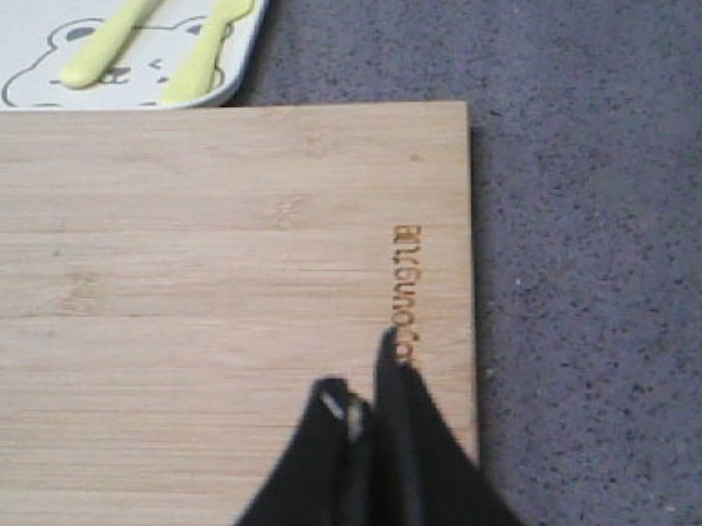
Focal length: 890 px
Give an estimate of the distance between the spot at x=688, y=162 and the spot at x=591, y=388. In cm, please.
Answer: 13 centimetres.
Give an estimate of the distance between the spot at x=348, y=375 and the spot at x=697, y=437. In cm, please.
Answer: 11 centimetres.
Give an estimate of the distance between the spot at x=457, y=42 and the spot at x=39, y=486. In cm, please.
Answer: 30 centimetres.
